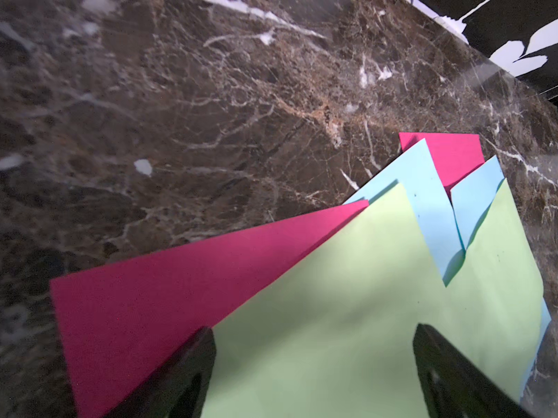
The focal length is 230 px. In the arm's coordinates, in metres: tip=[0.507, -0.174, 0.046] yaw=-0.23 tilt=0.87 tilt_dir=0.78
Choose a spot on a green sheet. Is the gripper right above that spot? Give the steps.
Green sheet: pixel (315, 356)
Spot straight below the gripper: (284, 323)
Error right in the image ~ 0.018 m
Error up in the image ~ -0.016 m
Image right, in the arm's axes = (cos(yaw), sin(yaw)) = (cos(-0.23), sin(-0.23)) = (0.974, -0.228)
Image up, in the arm's axes = (-sin(yaw), cos(yaw)) = (0.228, 0.974)
Move = error right * image right + error up * image up = 0.018 * (0.974, -0.228) + (-0.016) * (0.228, 0.974) = (0.014, -0.020) m
Target = tip + move = (0.507, -0.174) + (0.014, -0.020) = (0.521, -0.194) m
Length of the move = sqrt(0.014**2 + (-0.020)**2) = 0.024 m
Lined up (within 0.02 m)? 0.024 >= 0.02, so no
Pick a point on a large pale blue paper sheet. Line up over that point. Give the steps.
Large pale blue paper sheet: pixel (411, 170)
Spot straight below the gripper: (284, 323)
Error right in the image ~ 0.108 m
Error up in the image ~ 0.095 m
Image right, in the arm's axes = (cos(yaw), sin(yaw)) = (cos(-0.23), sin(-0.23)) = (0.974, -0.228)
Image up, in the arm's axes = (-sin(yaw), cos(yaw)) = (0.228, 0.974)
Move = error right * image right + error up * image up = 0.108 * (0.974, -0.228) + 0.095 * (0.228, 0.974) = (0.127, 0.068) m
Target = tip + move = (0.507, -0.174) + (0.127, 0.068) = (0.634, -0.106) m
Length of the move = sqrt(0.127**2 + 0.068**2) = 0.144 m
Lined up to begin with (within 0.02 m)? 0.144 >= 0.02, so no
